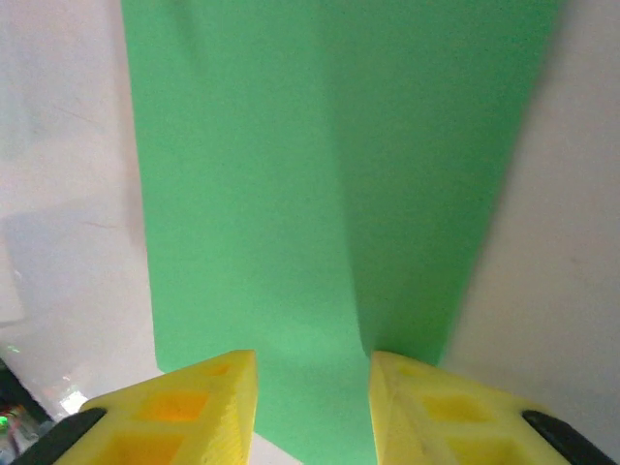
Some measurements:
Before approaching the green sheet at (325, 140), the arm must first move 2mm right and 52mm up.
Projected onto the approach axis, the distance from the fingertips to the green sheet comes to 16mm.
